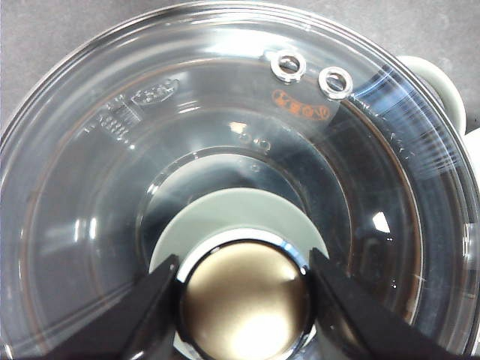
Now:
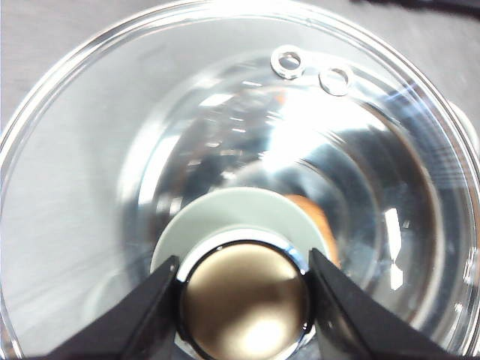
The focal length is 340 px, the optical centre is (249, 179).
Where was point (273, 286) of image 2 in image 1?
moved
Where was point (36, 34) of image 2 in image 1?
out of view
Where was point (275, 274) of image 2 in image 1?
moved
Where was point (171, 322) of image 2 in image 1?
on the gripper
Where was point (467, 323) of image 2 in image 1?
out of view
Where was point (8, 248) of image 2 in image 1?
out of view
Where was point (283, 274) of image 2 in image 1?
moved
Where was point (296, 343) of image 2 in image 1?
moved
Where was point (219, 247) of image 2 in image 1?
moved
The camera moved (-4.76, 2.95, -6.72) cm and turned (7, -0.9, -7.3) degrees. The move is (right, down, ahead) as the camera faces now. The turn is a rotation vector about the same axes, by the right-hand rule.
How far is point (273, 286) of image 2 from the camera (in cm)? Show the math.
Match in image 1: it moved, so can't triangulate
Depth ≈ 10.4 cm
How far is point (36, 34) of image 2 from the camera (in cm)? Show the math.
Match in image 1: out of view, so can't triangulate
Depth ≈ 36.7 cm
